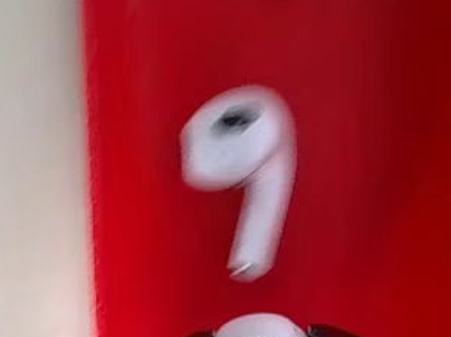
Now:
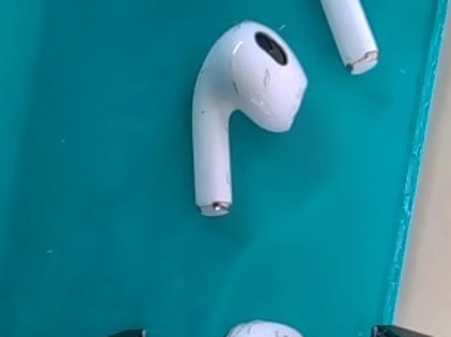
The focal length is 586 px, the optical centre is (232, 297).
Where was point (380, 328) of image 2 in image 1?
on the gripper
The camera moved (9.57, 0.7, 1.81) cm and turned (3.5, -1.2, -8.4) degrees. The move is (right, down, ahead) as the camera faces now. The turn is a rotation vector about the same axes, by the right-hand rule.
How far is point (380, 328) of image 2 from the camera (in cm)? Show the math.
Match in image 1: it moves with the camera, so can't triangulate
Depth ≈ 11.0 cm
